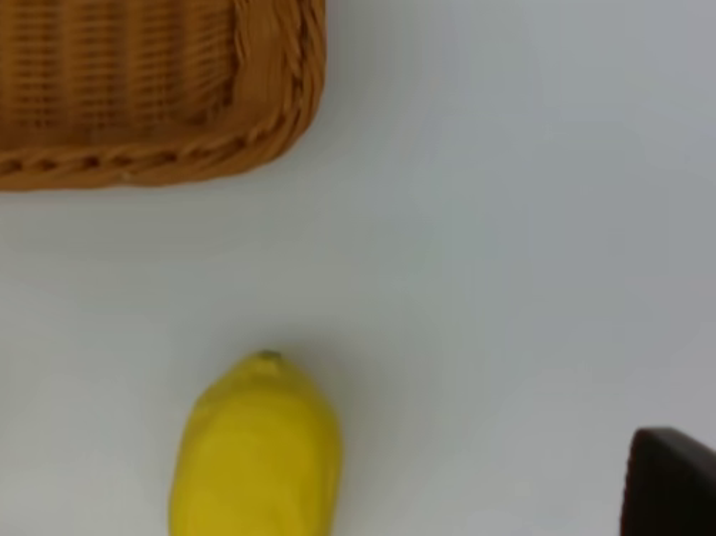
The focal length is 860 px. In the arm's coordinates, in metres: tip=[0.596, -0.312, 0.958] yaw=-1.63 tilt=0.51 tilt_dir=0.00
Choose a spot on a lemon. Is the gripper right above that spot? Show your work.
Lemon: pixel (254, 489)
Where the gripper would land: (289, 412)
Offset right in the picture ≈ -0.012 m
Offset up in the picture ≈ -0.024 m
Picture right, in the arm's axes = (cos(yaw), sin(yaw)) = (cos(-1.63), sin(-1.63)) = (-0.059, -0.998)
Picture up, in the arm's axes = (-sin(yaw), cos(yaw)) = (0.998, -0.059)
Move = offset right × picture right + offset up × picture up = -0.012 × (-0.059, -0.998) + (-0.024) × (0.998, -0.059) = (-0.023, 0.013) m
New position = tip + move = (0.596, -0.312) + (-0.023, 0.013) = (0.573, -0.299) m
Distance to move = √((-0.023)² + 0.013²) = 0.026 m
Lined up (within 0.02 m)? 0.026 ≥ 0.02, so no
